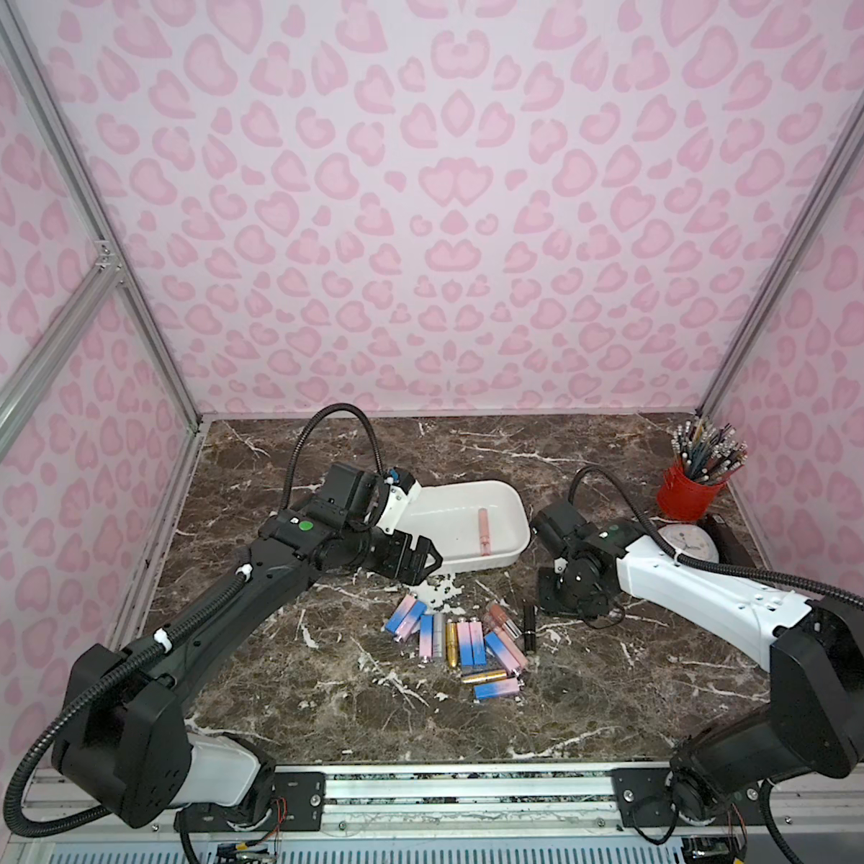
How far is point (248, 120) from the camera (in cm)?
82.5
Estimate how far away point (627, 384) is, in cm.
122.2
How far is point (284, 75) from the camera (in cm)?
78.0
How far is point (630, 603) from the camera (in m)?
0.939
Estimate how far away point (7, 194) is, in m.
0.738
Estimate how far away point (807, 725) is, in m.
0.446
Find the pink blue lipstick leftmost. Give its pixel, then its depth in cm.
(409, 610), 92.0 cm
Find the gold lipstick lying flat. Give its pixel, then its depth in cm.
(473, 678), 85.5 cm
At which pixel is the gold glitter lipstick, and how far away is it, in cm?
(451, 625), 90.9 cm
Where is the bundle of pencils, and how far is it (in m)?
(713, 450), 0.924 m
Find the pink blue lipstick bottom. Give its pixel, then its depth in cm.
(505, 687), 83.8 cm
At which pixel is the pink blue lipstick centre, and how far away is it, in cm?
(471, 639), 88.6 cm
